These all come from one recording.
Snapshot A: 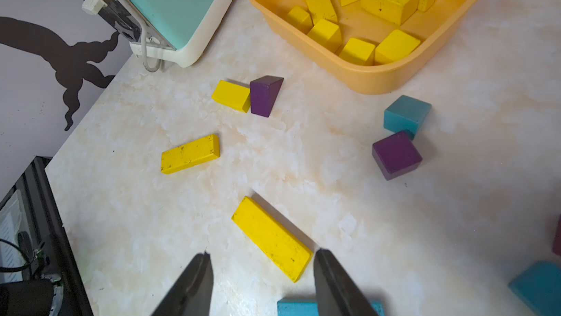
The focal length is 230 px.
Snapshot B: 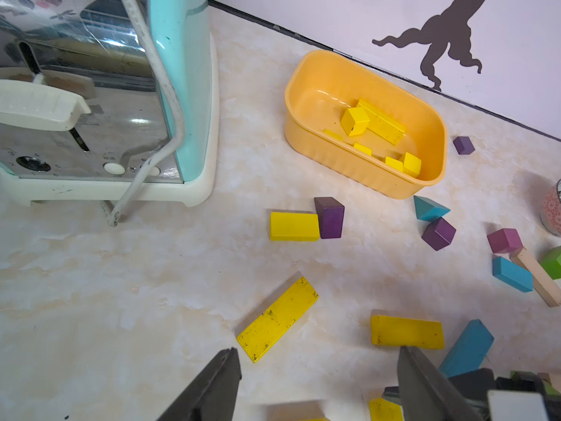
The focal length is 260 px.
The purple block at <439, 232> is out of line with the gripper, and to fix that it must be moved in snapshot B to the left.
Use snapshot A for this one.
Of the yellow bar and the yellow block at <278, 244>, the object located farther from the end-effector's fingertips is the yellow bar.
